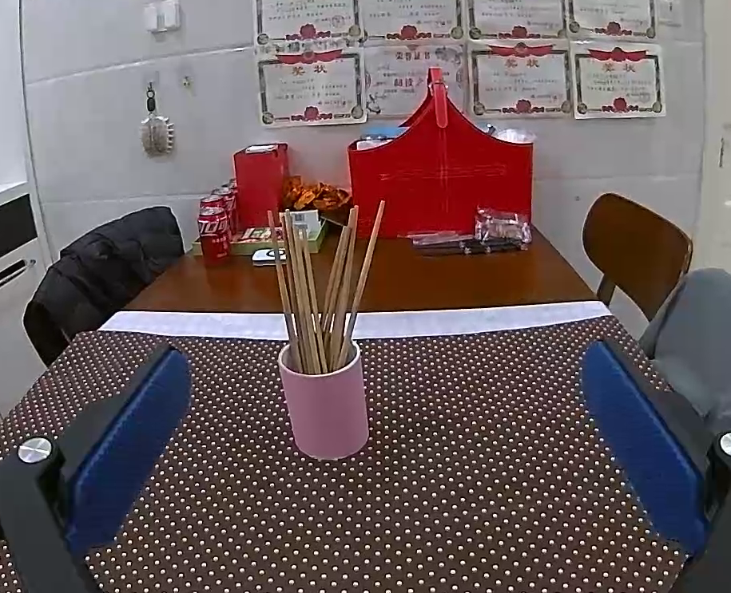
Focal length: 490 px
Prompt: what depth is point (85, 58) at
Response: about 114.0 cm

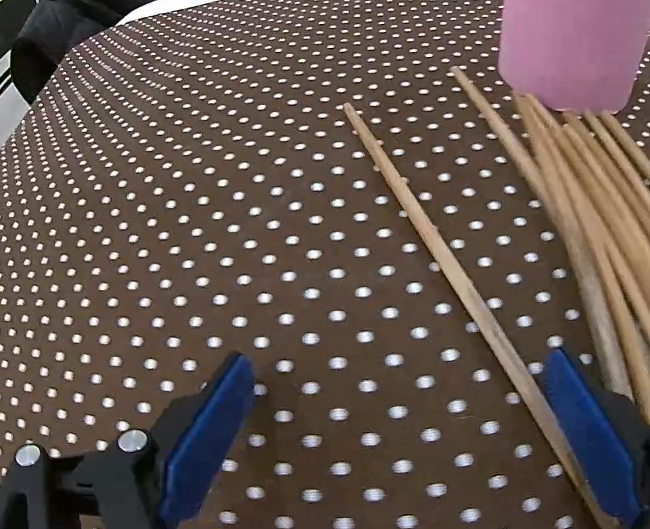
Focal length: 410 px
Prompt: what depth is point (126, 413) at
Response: about 12.7 cm

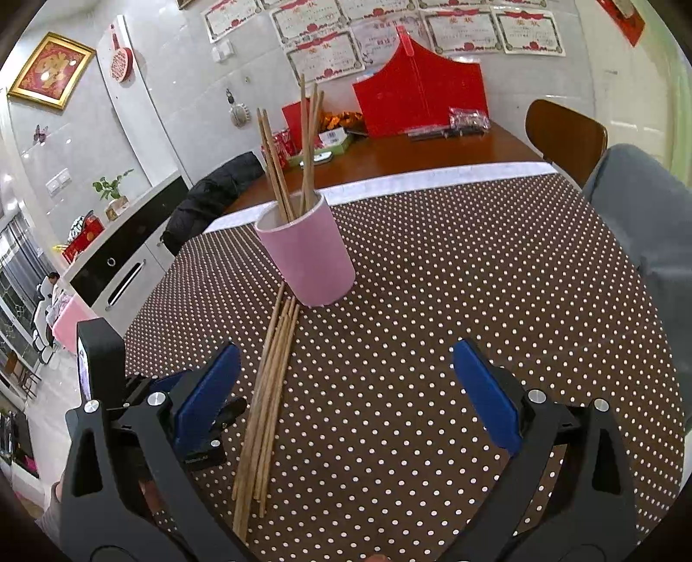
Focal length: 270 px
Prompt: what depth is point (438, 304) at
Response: about 25.0 cm

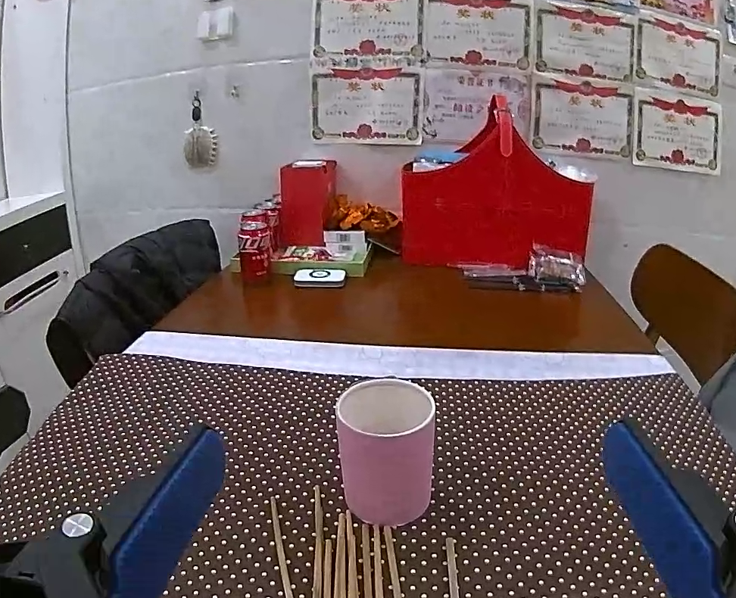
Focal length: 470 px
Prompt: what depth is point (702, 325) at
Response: about 72.0 cm

